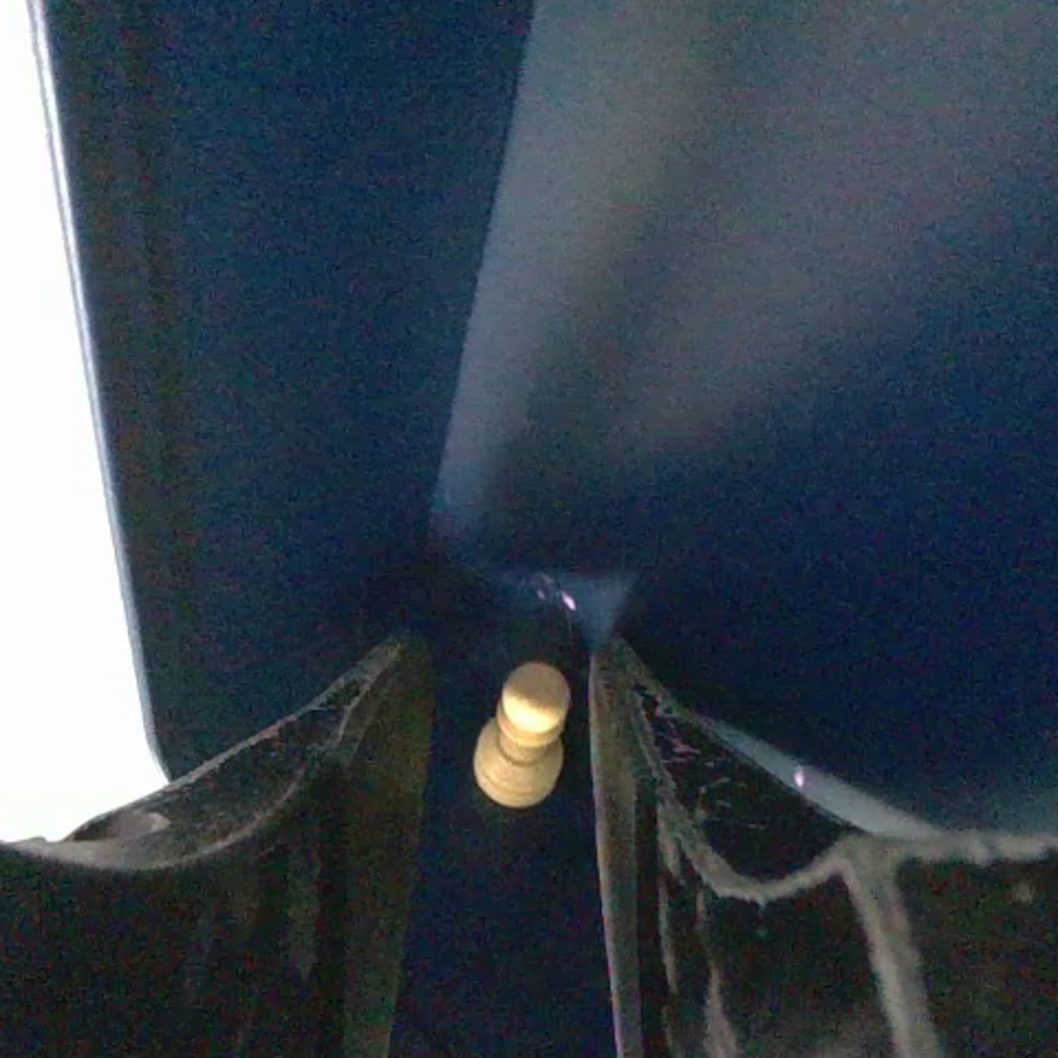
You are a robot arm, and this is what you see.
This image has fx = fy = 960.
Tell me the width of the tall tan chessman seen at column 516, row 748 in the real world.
Roughly 1.2 cm.
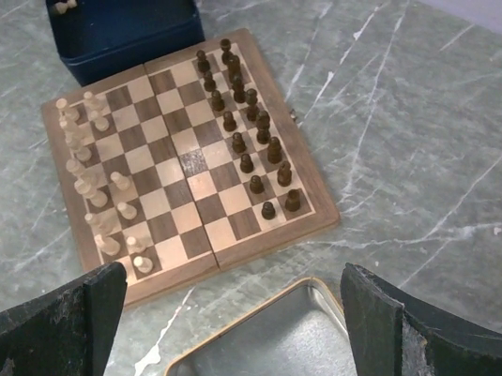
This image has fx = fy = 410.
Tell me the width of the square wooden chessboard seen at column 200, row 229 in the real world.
Roughly 28.7 cm.
